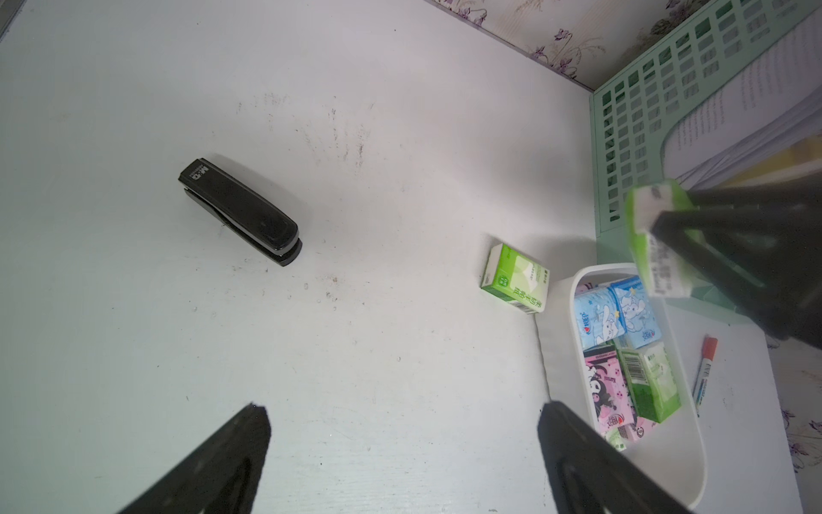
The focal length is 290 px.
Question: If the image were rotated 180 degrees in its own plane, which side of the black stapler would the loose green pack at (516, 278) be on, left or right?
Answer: left

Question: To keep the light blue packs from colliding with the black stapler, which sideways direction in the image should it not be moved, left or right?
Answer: left

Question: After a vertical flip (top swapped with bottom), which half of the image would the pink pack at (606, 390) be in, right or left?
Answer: right

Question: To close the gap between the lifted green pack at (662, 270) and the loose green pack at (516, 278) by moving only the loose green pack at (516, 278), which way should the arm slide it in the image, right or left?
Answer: right

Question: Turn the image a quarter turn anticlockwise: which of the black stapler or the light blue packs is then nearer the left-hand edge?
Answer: the black stapler

